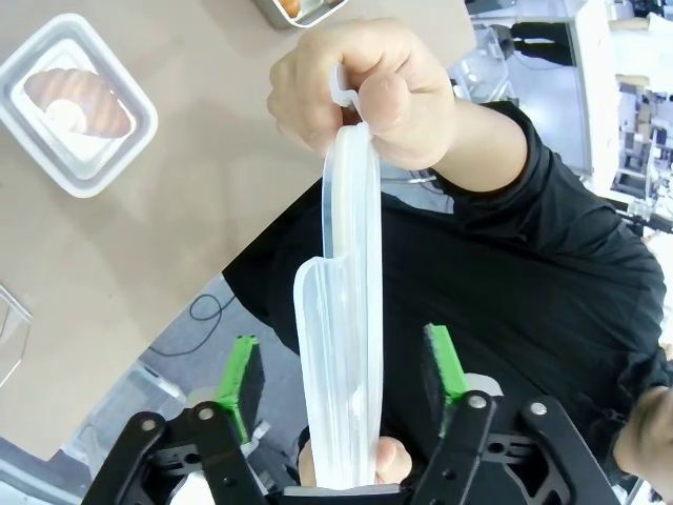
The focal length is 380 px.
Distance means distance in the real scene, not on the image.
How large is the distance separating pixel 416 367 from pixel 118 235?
1.316 feet

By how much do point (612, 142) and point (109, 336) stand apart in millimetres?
2796

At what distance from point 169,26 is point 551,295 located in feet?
1.85

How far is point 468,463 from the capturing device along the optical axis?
0.237ft

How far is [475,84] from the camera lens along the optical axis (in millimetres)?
2010

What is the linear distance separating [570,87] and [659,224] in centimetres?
208.0

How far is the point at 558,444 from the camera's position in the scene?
7.5cm

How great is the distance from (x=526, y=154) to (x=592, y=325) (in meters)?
0.21

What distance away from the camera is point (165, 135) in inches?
17.02

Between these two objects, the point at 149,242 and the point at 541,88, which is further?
the point at 541,88

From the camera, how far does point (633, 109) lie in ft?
11.35

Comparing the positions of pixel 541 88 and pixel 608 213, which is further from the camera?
pixel 541 88

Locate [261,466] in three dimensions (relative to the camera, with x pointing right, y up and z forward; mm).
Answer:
(-395, -1089, 1786)

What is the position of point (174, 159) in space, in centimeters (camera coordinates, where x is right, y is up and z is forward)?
(-20.8, 12.8, 44.9)

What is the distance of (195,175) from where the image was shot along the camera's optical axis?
47.3 cm

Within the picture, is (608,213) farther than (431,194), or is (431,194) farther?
(431,194)

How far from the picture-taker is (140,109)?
1.198ft

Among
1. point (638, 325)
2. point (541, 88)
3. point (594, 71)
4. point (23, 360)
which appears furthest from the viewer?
point (541, 88)

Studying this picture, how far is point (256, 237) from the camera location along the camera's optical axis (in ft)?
1.83

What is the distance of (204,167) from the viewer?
479 mm

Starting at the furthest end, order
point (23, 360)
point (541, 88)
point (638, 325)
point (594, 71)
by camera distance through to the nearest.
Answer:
point (541, 88) → point (594, 71) → point (23, 360) → point (638, 325)

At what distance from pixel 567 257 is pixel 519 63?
2.52m

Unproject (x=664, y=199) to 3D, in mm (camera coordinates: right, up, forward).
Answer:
(3893, 711, 3301)
